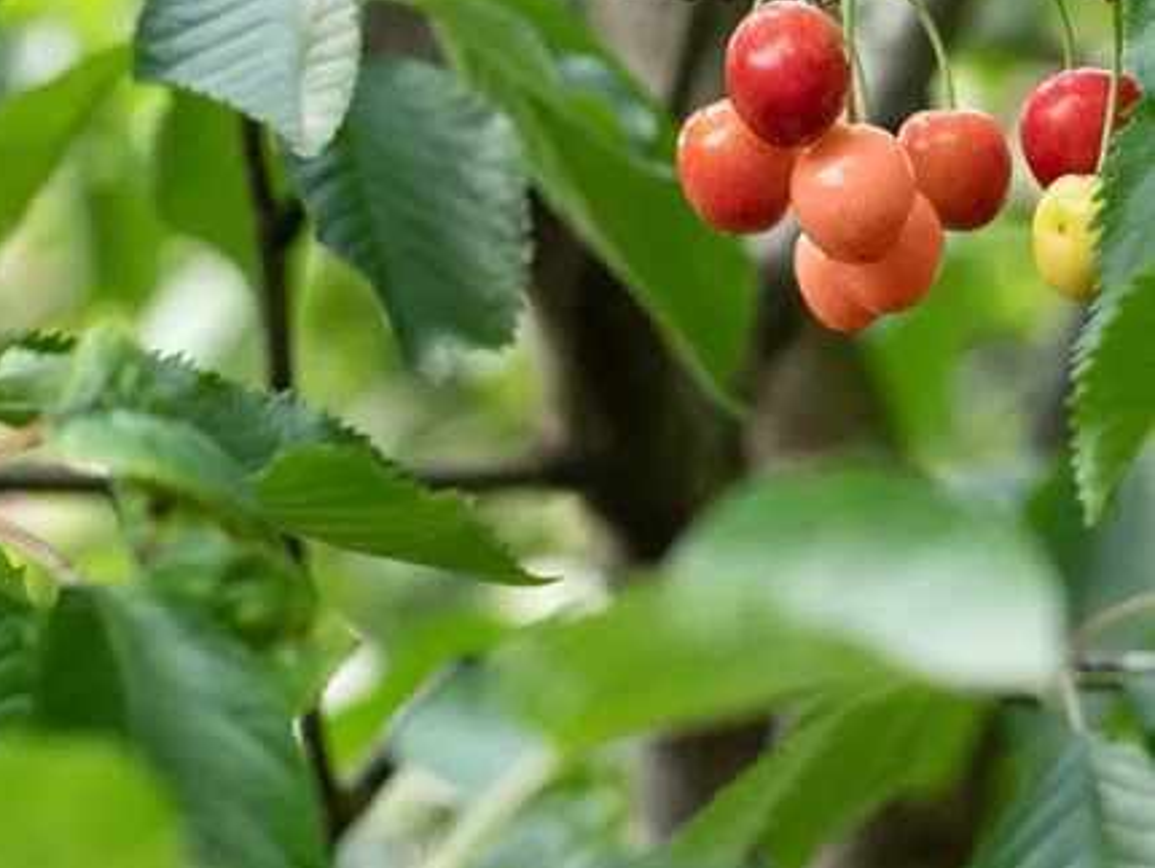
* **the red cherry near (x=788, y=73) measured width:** 18 mm.
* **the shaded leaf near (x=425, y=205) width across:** 32 mm.
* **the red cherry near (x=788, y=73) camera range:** 460 mm.
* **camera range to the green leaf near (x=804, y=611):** 338 mm.
